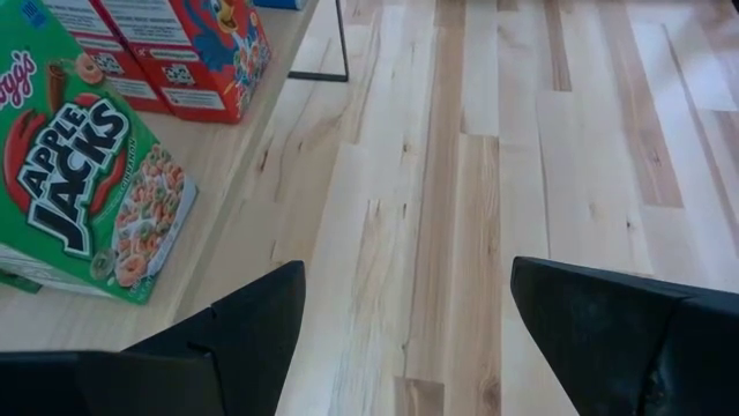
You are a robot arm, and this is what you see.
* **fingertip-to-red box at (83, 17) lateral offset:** 15.7cm to the left.
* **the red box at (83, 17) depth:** 18.8cm.
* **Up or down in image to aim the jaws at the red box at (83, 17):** Up.
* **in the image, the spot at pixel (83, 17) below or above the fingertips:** Above.
